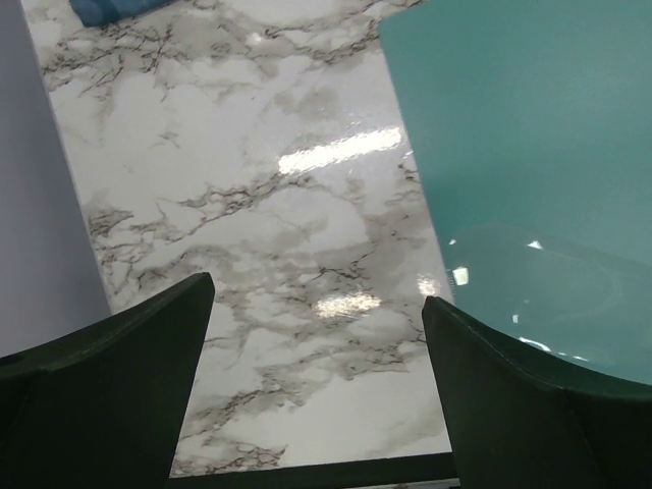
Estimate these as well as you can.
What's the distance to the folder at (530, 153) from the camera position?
0.261 metres
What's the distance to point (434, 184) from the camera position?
0.273 metres
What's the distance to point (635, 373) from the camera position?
0.277 metres
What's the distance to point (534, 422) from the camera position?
0.069 metres
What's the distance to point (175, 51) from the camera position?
0.281 metres
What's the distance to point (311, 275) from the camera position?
0.297 metres
